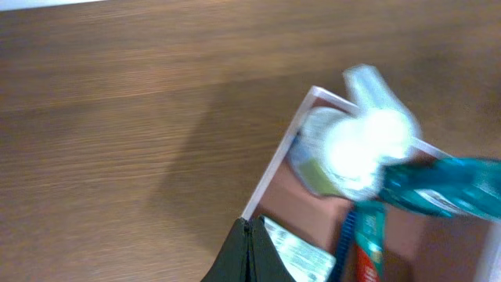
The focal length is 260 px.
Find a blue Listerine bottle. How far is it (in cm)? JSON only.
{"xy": [451, 188], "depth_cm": 19.1}
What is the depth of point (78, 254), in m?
0.278
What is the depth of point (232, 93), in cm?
32.3
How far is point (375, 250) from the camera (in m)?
0.276
